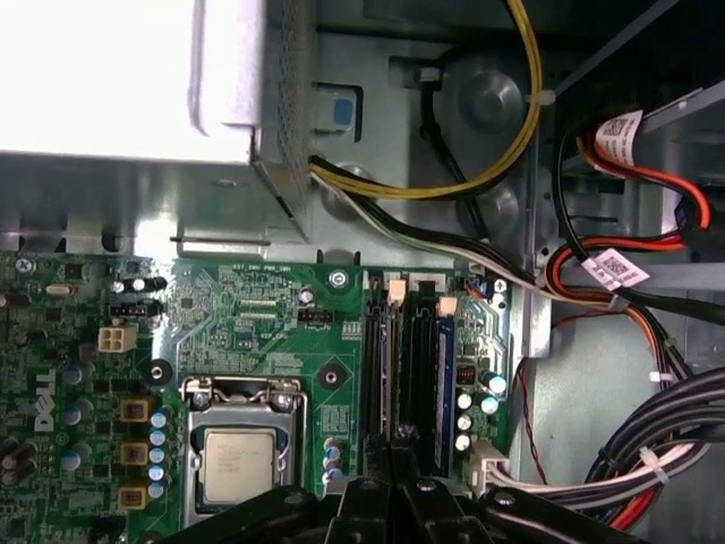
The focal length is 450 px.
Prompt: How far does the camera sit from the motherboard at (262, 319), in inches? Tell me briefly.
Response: Measured from the camera, the motherboard at (262, 319) is 8 inches away.

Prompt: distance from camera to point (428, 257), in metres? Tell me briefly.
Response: In this image, the depth of point (428, 257) is roughly 0.21 metres.

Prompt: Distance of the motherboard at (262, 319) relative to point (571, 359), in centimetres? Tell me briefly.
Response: The Euclidean distance from point (571, 359) to the motherboard at (262, 319) measures 15 centimetres.

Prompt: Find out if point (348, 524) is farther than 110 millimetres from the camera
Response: No

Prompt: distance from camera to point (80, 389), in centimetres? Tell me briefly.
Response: From the lens, point (80, 389) is about 19 centimetres away.

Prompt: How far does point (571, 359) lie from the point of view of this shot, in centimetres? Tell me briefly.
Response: Point (571, 359) lies at roughly 22 centimetres from the camera.

